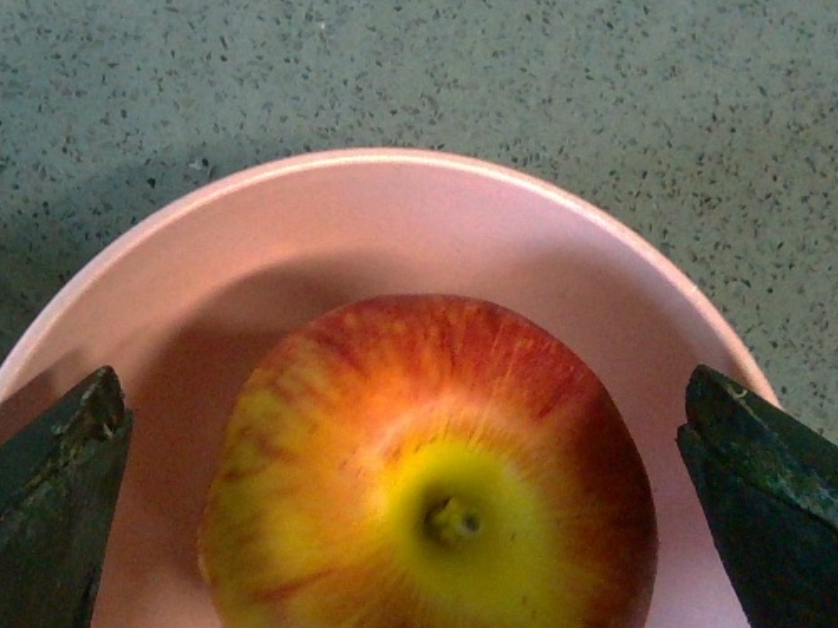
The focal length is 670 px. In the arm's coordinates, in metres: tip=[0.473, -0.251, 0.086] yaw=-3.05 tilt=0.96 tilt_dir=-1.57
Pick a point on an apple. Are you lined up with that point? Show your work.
Apple: at (431, 469)
Spot straight below the gripper: (391, 376)
Offset right in the image ≈ 0.004 m
Offset up in the image ≈ -0.014 m
Image right, in the arm's axes = (cos(yaw), sin(yaw)) = (cos(-3.05), sin(-3.05)) = (-0.996, -0.091)
Image up, in the arm's axes = (-sin(yaw), cos(yaw)) = (0.091, -0.996)
Move = offset right × image right + offset up × image up = 0.004 × (-0.996, -0.091) + (-0.014) × (0.091, -0.996) = (-0.005, 0.014) m
New position = tip + move = (0.473, -0.251) + (-0.005, 0.014) = (0.468, -0.237) m
Distance to move = √((-0.005)² + 0.014²) = 0.015 m
Lined up (within 0.02 m)? 0.015 < 0.02, so yes
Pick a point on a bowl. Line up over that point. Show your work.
Bowl: at (284, 241)
Spot straight below the gripper: (391, 376)
Offset right in the image ≈ -0.017 m
Offset up in the image ≈ 0.028 m
Image right, in the arm's axes = (cos(yaw), sin(yaw)) = (cos(-3.05), sin(-3.05)) = (-0.996, -0.091)
Image up, in the arm's axes = (-sin(yaw), cos(yaw)) = (0.091, -0.996)
Move = offset right × image right + offset up × image up = -0.017 × (-0.996, -0.091) + 0.028 × (0.091, -0.996) = (0.019, -0.026) m
New position = tip + move = (0.473, -0.251) + (0.019, -0.026) = (0.492, -0.277) m
Distance to move = √(0.019² + (-0.026)²) = 0.032 m
Lined up before the move (within 0.02 m)? 0.032 ≥ 0.02, so no
